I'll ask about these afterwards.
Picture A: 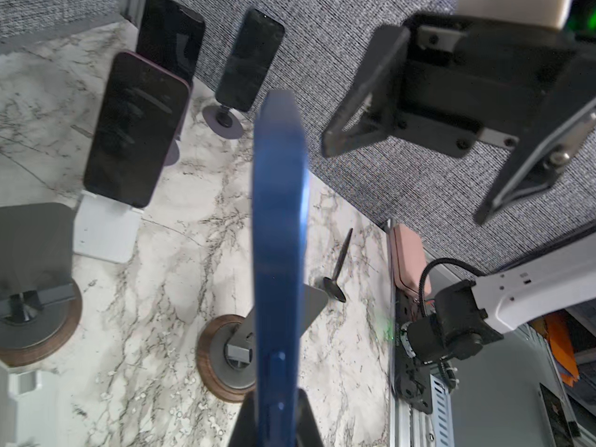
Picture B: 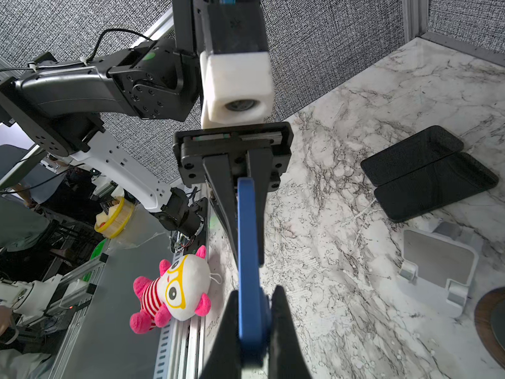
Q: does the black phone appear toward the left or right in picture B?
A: right
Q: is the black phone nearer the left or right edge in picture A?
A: left
